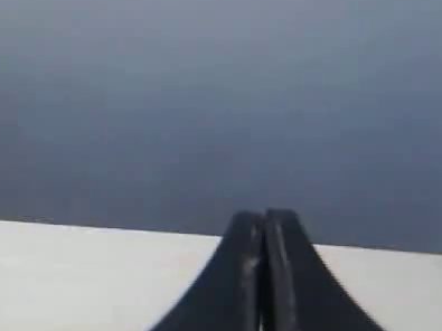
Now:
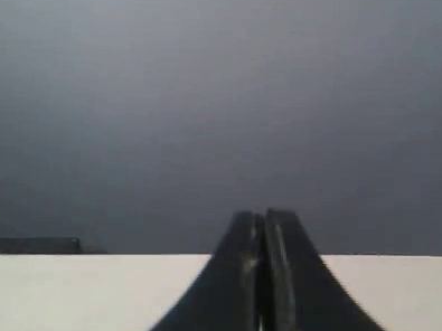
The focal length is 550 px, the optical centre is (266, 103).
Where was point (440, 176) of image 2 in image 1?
[272, 168]
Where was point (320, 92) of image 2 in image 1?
[165, 68]
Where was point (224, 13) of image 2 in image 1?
out of view
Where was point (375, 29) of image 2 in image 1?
[231, 12]
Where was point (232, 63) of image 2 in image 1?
[70, 21]
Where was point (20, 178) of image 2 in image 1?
out of view
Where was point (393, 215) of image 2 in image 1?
[221, 202]
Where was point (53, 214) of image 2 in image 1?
out of view
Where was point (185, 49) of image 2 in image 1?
out of view
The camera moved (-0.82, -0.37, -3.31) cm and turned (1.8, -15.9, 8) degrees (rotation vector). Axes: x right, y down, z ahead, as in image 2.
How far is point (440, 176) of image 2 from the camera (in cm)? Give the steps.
In image 1: (272, 168)
Lens distortion: small
Without the rotation = (272, 168) rotated by (-1.8, 15.9, -8) degrees = (440, 176)
Shift in x = 440 − 440 = 0 px, too small to triangulate
Estimated depth ≈ 85.2 cm
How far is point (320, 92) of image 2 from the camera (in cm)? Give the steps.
In image 1: (165, 68)
Lens distortion: small
Without the rotation = (165, 68) rotated by (-1.8, 15.9, -8) degrees = (316, 89)
Shift in x = 316 − 320 = -4 px, too small to triangulate
Estimated depth ≈ 83.1 cm
